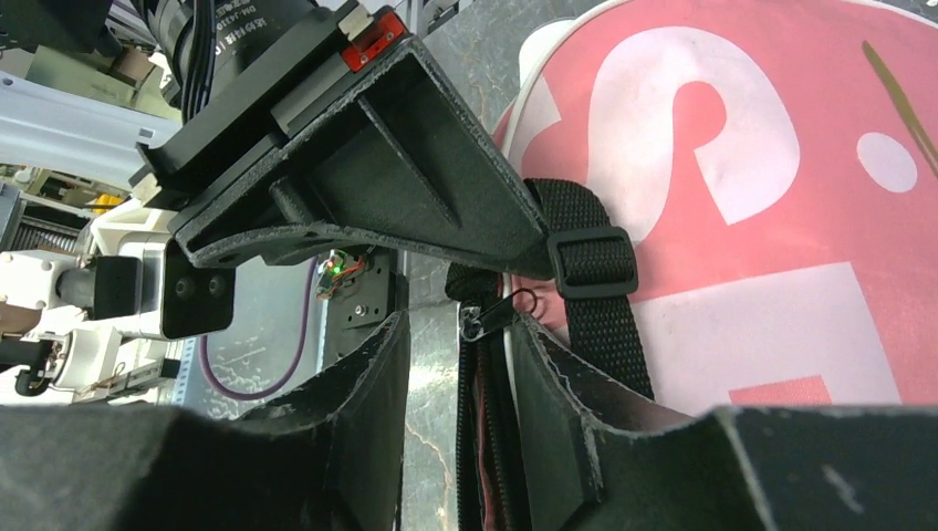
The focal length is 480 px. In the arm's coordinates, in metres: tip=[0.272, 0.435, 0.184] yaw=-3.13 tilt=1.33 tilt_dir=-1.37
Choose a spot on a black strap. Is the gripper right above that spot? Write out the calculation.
Black strap: at (597, 266)
Spot straight below the gripper: (479, 326)
Offset right in the picture ≈ 0.042 m
Offset up in the picture ≈ 0.012 m
Picture right, in the arm's axes = (cos(yaw), sin(yaw)) = (cos(-3.13), sin(-3.13)) = (-1.000, -0.012)
Picture up, in the arm's axes = (-sin(yaw), cos(yaw)) = (0.012, -1.000)
Move = offset right × picture right + offset up × picture up = 0.042 × (-1.000, -0.012) + 0.012 × (0.012, -1.000) = (-0.042, -0.013) m
Goal = tip + move = (0.272, 0.435) + (-0.042, -0.013) = (0.230, 0.422) m
Length of the move = √((-0.042)² + (-0.013)²) = 0.044 m
Lined up (within 0.02 m)? 0.044 ≥ 0.02, so no
